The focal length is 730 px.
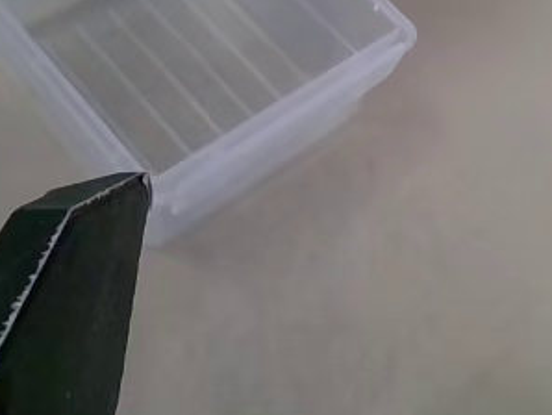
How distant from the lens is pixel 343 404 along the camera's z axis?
0.210 metres

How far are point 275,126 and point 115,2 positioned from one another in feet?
0.271

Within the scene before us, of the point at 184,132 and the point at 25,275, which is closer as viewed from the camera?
the point at 25,275

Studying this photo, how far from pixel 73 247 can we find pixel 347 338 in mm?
153

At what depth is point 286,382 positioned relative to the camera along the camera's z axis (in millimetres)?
210

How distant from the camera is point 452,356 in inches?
8.66

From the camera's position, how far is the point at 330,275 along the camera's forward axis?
228 millimetres

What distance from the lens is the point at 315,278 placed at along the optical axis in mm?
226

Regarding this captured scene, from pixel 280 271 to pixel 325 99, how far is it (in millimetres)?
55

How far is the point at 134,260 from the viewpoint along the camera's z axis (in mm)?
101

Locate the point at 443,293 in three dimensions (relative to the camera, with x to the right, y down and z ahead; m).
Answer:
(0.053, 0.027, 0.230)

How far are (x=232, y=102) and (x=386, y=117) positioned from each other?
5.6cm

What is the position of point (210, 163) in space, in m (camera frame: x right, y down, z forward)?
(-0.018, -0.013, 0.207)

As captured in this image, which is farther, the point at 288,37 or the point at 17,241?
the point at 288,37

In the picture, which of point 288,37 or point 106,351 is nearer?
point 106,351

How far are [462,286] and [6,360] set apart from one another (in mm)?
187

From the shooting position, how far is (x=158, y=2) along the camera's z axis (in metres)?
0.261

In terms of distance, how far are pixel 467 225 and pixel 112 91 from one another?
12.5cm

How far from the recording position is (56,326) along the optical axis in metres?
0.072

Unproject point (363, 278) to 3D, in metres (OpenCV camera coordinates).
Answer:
(0.027, 0.022, 0.229)

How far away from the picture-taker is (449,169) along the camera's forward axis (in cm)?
25.3
